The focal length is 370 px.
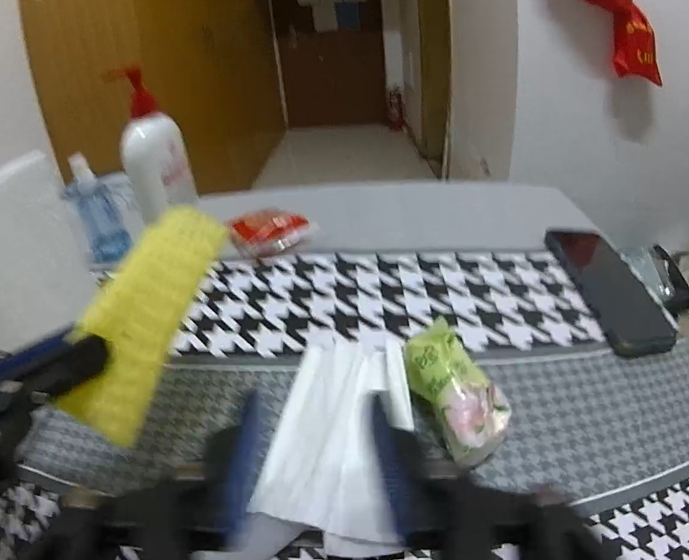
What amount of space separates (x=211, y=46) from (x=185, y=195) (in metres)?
1.858

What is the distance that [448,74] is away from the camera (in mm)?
2244

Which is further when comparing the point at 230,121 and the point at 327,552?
the point at 230,121

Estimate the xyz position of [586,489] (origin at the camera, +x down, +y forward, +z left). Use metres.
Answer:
(0.111, 0.147, -0.138)

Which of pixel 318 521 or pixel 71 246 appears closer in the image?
pixel 318 521

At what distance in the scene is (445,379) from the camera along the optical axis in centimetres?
17.8

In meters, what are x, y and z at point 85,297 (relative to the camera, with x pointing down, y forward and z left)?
(0.011, 0.251, 0.213)

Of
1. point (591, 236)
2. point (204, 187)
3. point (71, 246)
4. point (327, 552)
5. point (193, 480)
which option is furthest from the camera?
point (204, 187)

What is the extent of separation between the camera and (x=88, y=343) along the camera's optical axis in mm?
120

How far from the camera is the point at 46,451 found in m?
0.171

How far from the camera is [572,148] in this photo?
3.572 feet

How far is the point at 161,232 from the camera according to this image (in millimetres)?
155

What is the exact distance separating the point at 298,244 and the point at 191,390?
17.9 cm

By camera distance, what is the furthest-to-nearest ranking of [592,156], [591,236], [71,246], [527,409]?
[592,156]
[591,236]
[71,246]
[527,409]

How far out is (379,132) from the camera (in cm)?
335.2

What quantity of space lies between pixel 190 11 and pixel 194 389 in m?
1.886

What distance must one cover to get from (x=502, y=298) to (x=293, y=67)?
3.698 m

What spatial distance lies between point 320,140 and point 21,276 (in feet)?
10.931

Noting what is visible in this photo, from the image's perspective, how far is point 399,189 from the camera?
1.458 feet

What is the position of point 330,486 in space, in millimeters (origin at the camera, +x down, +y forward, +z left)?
(95, 151, 5)

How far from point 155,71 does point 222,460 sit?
1514mm

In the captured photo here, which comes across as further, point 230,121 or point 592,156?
point 230,121

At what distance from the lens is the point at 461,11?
132.7 cm
